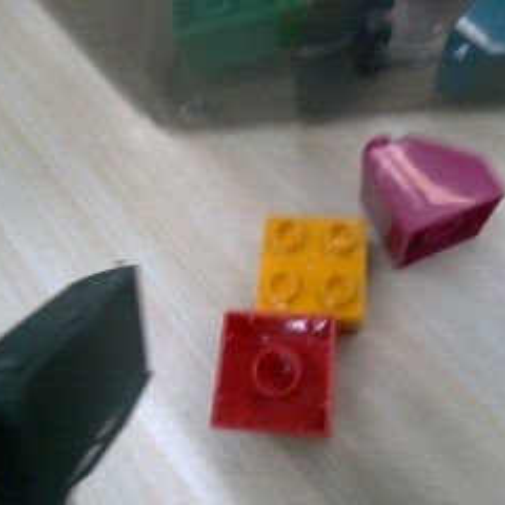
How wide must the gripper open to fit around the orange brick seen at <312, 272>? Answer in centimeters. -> about 3.1 cm
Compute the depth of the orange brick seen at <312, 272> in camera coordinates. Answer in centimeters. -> about 13.6 cm
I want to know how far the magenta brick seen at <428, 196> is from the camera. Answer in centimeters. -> about 12.9 cm
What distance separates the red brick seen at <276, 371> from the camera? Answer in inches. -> about 5.0 in
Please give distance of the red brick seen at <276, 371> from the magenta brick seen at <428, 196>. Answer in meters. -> about 0.065 m
